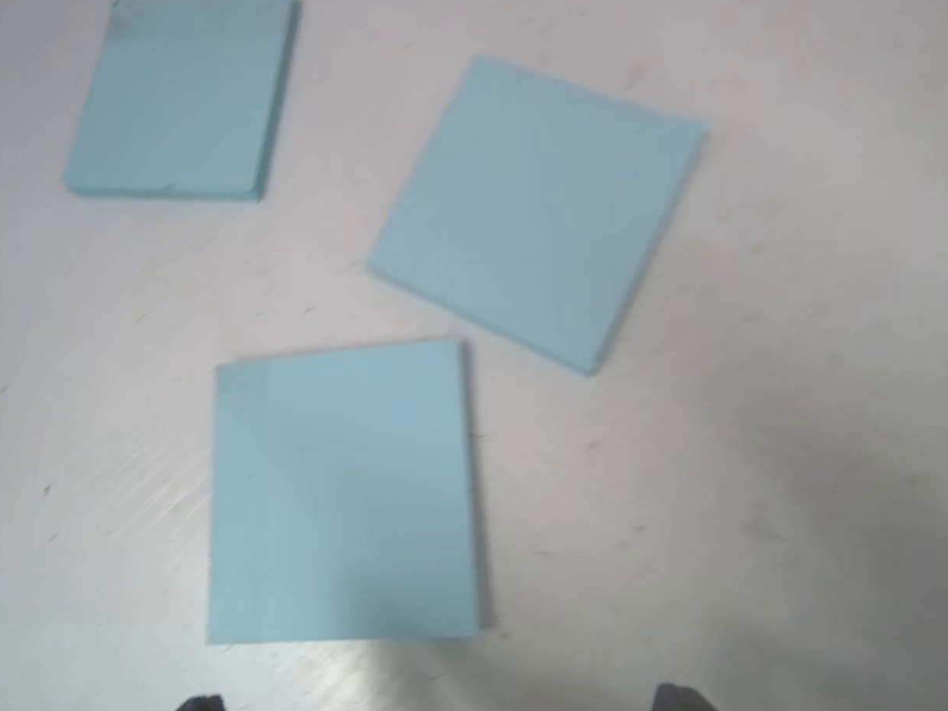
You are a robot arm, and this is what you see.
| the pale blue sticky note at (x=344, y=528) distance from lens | 14.9 centimeters |
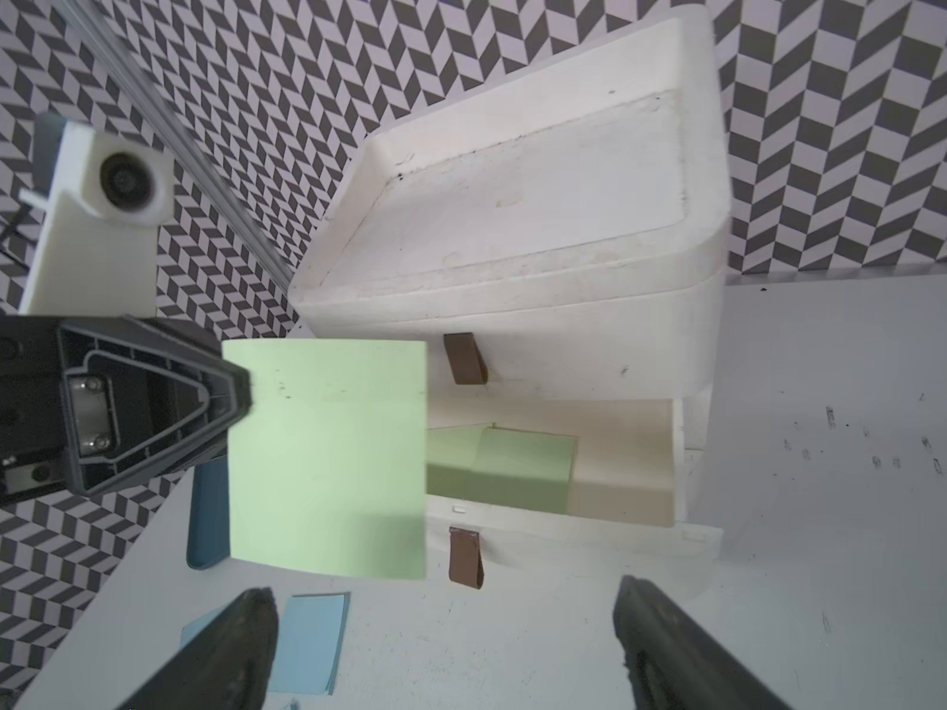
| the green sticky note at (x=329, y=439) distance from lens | 13.9 centimeters |
